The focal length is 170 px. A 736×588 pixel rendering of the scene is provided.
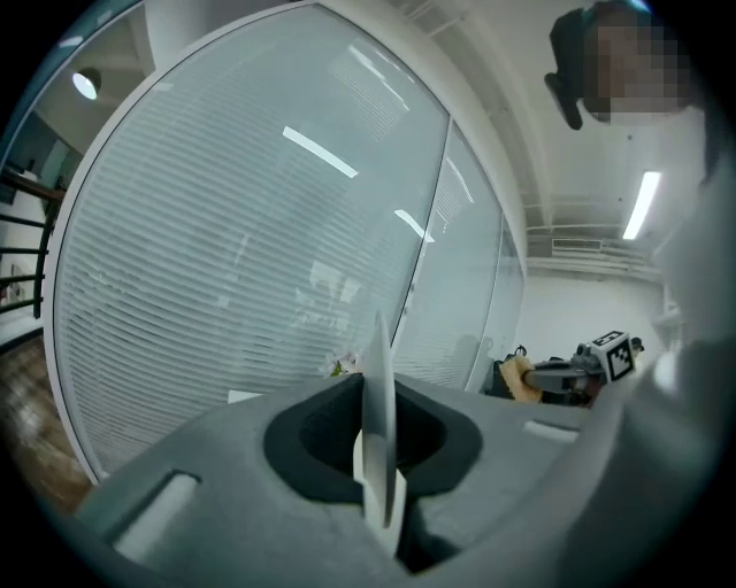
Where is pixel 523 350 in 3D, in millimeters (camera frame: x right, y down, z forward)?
(2083, 800, 1771)

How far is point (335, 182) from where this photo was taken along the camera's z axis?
45.6 cm

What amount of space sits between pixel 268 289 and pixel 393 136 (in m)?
0.73

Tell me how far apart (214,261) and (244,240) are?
3.32 inches

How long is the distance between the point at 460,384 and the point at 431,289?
0.94m

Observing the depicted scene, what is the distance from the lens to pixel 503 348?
1.96 m

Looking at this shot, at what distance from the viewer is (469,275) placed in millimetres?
1000

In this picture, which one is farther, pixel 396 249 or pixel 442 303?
pixel 442 303

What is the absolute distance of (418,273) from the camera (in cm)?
68.6

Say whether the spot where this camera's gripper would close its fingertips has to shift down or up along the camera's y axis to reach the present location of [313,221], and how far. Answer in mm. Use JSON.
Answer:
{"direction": "up", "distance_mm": 243}

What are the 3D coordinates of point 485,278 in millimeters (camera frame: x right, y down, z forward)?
(924, -96, 1193)

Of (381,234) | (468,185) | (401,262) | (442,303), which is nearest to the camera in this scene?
(381,234)

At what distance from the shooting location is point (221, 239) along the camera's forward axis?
0.32 metres

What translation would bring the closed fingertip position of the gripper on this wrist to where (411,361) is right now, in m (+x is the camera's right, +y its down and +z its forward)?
(0.192, 0.265, 0.627)

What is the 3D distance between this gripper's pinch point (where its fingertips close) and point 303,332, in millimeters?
405

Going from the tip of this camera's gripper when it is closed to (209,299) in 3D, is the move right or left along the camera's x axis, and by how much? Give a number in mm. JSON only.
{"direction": "left", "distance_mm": 367}

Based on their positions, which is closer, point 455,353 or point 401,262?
point 401,262

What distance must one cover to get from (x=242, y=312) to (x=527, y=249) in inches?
154.75

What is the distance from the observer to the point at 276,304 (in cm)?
41.4

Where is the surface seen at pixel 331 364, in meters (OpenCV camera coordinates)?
(-0.079, 0.168, 0.372)

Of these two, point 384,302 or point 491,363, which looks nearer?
point 384,302

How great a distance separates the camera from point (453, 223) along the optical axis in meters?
0.83

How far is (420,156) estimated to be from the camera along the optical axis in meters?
0.65

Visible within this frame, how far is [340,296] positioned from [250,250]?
0.910 ft

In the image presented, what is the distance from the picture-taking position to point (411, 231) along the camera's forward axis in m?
0.66

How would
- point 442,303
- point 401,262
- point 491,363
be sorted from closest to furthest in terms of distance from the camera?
point 401,262, point 442,303, point 491,363

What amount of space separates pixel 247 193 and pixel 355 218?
307mm
